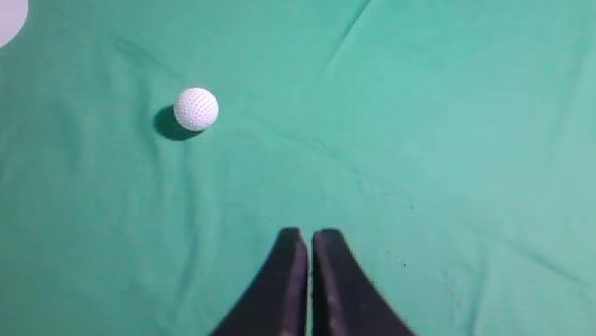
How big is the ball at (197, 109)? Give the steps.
Physical size ≈ 4.0 cm
Endpoints: (174, 109), (218, 109)
Apparent size = 218 - 174 = 44 px
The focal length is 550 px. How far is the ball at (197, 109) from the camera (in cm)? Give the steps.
Distance = focal length · physical size / apparent size = 550 · 4.0 / 44 = 50.0 cm
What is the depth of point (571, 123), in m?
0.538
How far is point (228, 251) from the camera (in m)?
0.470
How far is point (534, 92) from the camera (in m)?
0.557
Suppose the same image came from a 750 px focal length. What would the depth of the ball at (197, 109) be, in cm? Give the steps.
Distance = focal length · physical size / apparent size = 750 · 4.0 / 44 = 68.2 cm
